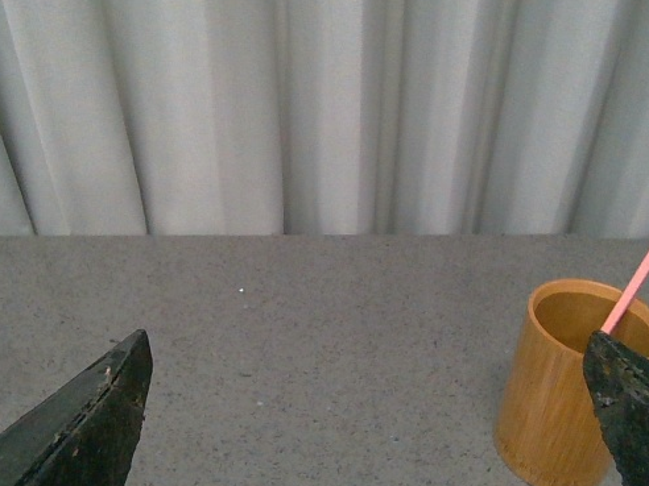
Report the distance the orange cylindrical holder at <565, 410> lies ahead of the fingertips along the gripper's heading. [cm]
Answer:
14.8
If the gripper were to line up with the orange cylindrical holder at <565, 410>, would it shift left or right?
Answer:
right
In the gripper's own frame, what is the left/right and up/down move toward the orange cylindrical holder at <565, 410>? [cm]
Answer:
right by 14.7, then down by 19.2
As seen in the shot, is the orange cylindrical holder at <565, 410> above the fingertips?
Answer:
no
